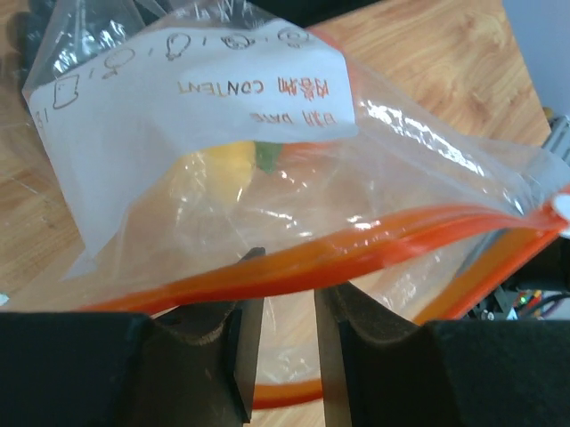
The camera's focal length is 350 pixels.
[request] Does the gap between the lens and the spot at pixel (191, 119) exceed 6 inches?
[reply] no
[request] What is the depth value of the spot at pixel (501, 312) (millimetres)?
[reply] Estimated at 390 millimetres.
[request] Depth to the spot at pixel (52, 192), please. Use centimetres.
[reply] Close to 18.0 centimetres.
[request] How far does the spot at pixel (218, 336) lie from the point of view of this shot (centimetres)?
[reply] Depth: 6.4 centimetres.
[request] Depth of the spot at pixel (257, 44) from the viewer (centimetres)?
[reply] Around 10.2 centimetres.
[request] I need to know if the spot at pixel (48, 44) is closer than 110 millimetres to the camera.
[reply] no
